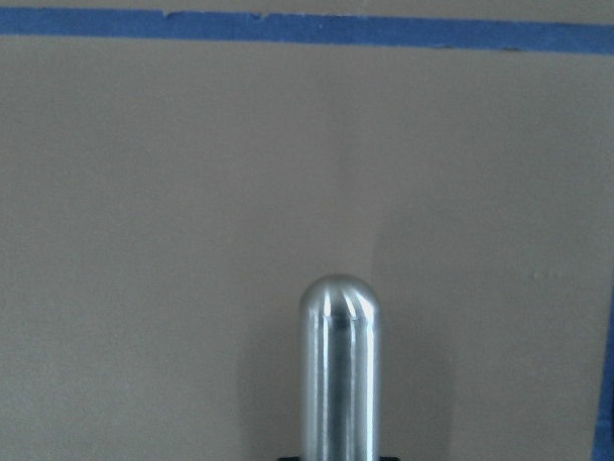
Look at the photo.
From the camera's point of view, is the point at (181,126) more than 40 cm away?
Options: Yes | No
No

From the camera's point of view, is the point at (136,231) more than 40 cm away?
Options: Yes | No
No

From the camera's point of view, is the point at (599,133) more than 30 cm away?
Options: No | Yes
No

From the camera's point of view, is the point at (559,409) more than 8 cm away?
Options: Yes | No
Yes

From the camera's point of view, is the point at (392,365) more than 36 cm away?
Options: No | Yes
No

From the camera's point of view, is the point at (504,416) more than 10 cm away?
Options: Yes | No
Yes

